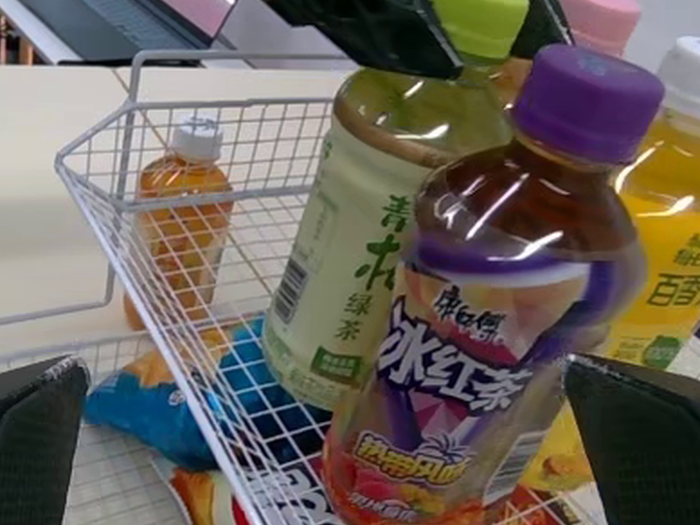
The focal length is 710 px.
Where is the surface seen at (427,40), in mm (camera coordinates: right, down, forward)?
(21, -61, 200)

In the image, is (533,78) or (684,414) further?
(533,78)

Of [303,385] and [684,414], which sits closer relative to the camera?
[684,414]

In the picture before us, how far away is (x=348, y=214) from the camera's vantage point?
0.241 metres

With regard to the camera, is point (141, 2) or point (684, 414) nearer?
point (684, 414)

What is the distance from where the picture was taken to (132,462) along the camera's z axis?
0.394m

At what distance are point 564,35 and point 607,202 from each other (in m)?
0.084

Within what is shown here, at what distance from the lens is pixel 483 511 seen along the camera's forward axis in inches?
9.03

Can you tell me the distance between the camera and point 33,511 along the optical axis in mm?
75

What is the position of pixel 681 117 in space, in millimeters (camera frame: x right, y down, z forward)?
(96, -42, 218)

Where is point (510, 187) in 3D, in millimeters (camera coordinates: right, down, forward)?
(40, -18, 185)

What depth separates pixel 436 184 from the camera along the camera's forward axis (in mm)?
197

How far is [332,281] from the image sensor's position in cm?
25.5

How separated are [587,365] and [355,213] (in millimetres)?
144

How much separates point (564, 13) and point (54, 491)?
0.229 meters

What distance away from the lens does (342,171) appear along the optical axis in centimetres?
23.6

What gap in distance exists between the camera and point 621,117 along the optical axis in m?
0.172

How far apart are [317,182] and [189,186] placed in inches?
7.72

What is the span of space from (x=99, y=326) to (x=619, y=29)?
1.185 ft

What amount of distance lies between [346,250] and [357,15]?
0.077 metres

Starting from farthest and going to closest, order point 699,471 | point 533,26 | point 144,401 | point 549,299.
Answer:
point 144,401 → point 533,26 → point 549,299 → point 699,471

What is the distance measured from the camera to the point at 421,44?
20.2 cm

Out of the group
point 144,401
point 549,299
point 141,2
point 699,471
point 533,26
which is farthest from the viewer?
point 141,2
